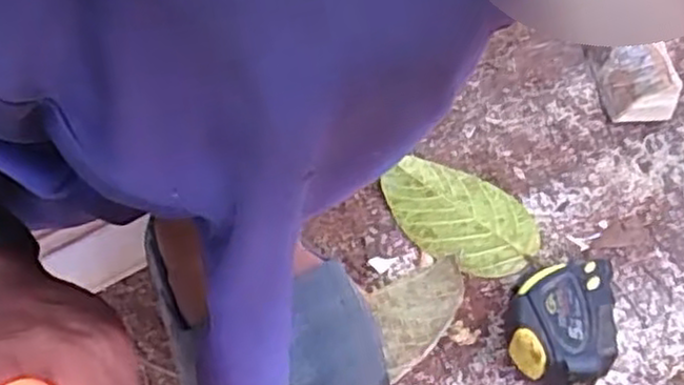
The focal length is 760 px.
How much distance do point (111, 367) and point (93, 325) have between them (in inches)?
0.69

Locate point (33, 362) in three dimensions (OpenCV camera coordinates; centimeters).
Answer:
(-9.3, 5.1, 24.3)

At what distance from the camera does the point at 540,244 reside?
1.775 ft

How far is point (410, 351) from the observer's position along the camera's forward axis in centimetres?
49.4

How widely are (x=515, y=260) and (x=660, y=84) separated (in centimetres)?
19.6

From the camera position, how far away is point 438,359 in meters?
0.496

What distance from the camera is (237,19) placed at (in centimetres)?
13.2

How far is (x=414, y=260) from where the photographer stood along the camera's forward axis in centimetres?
54.3

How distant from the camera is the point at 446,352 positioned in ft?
1.636

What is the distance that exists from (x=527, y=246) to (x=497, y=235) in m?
0.023

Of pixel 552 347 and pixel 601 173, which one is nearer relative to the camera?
pixel 552 347

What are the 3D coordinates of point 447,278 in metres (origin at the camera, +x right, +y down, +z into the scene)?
(0.073, 0.058, 0.514)

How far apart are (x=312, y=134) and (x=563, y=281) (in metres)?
0.359

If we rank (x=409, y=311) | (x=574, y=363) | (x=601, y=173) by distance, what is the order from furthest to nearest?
(x=601, y=173) → (x=409, y=311) → (x=574, y=363)

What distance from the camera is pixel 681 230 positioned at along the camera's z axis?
54.1 cm

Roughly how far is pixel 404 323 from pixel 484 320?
54 millimetres

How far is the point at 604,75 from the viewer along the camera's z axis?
635 mm

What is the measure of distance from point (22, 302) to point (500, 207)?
376 mm

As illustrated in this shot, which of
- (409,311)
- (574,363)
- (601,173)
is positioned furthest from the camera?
(601,173)

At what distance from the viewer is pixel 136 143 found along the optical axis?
0.685 feet

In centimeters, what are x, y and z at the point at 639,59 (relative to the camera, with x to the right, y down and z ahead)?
(24.9, -11.1, 61.0)
